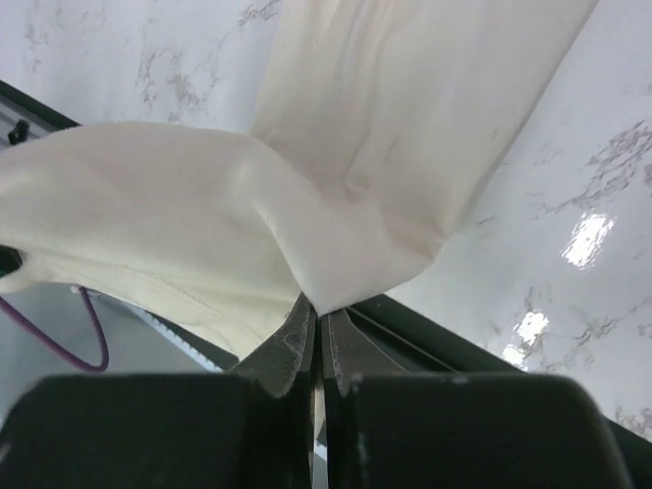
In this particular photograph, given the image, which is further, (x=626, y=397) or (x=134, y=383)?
(x=626, y=397)

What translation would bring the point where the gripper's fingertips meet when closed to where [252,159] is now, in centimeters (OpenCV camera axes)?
(-2.8, -5.6, 1.4)

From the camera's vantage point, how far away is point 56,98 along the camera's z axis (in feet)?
1.408

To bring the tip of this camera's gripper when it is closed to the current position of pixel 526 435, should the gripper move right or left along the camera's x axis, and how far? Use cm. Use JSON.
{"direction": "right", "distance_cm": 1.8}

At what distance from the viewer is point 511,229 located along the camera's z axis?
247mm

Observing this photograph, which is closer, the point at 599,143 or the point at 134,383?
the point at 134,383

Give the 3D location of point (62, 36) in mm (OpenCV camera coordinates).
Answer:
(-270, -216, 407)

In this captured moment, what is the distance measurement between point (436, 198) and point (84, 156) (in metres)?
0.201

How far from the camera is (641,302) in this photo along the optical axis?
0.223 meters

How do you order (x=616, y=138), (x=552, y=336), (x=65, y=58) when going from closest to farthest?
(x=616, y=138), (x=552, y=336), (x=65, y=58)

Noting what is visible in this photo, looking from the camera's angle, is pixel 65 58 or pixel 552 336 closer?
pixel 552 336

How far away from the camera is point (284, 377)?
0.074 m

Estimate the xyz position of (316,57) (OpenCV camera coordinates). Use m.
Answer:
(-0.006, -0.136, 0.286)

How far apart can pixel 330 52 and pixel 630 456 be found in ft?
1.062

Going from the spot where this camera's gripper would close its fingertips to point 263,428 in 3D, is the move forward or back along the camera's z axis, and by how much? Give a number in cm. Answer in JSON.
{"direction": "back", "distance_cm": 10.6}

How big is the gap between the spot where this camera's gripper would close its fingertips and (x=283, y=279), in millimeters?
18

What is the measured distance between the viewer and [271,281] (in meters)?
0.158

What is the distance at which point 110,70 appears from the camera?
0.384 metres

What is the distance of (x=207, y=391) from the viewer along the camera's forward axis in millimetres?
33

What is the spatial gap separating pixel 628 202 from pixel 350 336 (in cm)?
20.6

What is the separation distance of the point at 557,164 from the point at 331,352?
0.680 ft

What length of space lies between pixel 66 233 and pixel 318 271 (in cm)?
9.9

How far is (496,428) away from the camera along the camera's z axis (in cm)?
3.1

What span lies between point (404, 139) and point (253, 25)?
151 mm

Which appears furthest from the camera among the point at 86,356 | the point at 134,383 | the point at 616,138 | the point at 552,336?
the point at 86,356

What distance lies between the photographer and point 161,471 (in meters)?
0.030

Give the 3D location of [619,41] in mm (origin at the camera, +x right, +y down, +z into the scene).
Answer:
(156, -108, 208)
